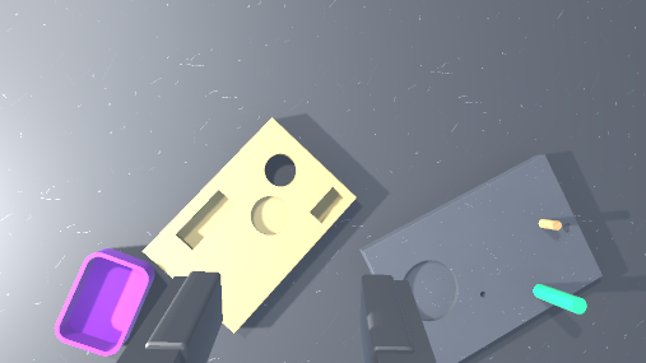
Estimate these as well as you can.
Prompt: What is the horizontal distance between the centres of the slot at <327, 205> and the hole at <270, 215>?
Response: 0.046 m.

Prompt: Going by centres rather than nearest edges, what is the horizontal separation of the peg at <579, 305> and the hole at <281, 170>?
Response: 0.245 m.

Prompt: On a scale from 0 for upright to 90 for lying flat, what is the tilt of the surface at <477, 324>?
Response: 90°.

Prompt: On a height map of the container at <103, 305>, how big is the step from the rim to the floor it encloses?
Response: 0.018 m.

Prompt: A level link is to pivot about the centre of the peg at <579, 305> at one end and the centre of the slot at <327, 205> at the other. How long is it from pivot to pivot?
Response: 0.199 m.

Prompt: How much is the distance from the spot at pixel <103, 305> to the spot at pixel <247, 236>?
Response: 0.121 m.

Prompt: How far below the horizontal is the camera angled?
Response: 82°.

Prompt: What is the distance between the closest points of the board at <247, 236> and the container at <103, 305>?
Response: 0.007 m.

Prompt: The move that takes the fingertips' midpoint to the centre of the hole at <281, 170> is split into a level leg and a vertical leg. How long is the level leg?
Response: 0.047 m.

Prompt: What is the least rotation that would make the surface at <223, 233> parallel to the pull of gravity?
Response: 90°.

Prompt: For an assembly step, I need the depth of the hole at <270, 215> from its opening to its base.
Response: 0.004 m.

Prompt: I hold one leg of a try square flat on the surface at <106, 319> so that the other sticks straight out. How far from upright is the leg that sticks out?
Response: 0°.

